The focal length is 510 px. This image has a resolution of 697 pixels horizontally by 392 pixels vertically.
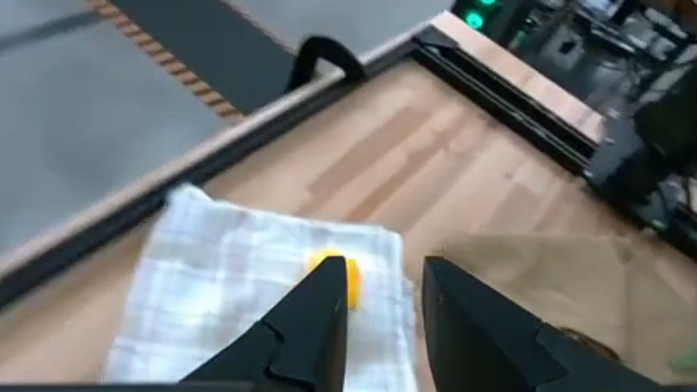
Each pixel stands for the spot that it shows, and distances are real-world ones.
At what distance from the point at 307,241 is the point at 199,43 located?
1.716 m

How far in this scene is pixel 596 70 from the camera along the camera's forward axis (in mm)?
2777

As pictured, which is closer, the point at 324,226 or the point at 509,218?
the point at 324,226

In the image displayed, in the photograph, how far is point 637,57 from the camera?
2.714m

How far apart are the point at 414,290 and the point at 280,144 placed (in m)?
0.226

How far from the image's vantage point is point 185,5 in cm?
212.7

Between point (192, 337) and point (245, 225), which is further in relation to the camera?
point (245, 225)

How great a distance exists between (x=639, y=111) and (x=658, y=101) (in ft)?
0.118

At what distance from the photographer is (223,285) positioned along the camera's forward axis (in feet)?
1.455

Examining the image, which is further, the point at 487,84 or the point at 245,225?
the point at 487,84

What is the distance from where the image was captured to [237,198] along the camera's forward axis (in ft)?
1.746

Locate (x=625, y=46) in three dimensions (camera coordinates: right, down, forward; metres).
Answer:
(1.460, -0.790, 2.691)

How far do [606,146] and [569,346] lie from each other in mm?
763

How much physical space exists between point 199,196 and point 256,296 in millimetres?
107

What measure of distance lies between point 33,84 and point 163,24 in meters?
0.556

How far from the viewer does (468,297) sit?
0.085 metres

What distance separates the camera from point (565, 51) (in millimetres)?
2686

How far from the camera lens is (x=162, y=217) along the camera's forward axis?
0.459 m

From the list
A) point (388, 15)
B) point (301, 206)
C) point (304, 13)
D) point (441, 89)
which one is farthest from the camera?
point (388, 15)

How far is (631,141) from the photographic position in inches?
28.52

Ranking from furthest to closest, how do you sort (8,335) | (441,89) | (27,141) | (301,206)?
(27,141), (441,89), (301,206), (8,335)

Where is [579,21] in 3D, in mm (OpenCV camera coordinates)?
(1200, -910, 2654)

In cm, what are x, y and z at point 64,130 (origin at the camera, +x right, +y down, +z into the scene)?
(-88.2, -20.3, 157.1)
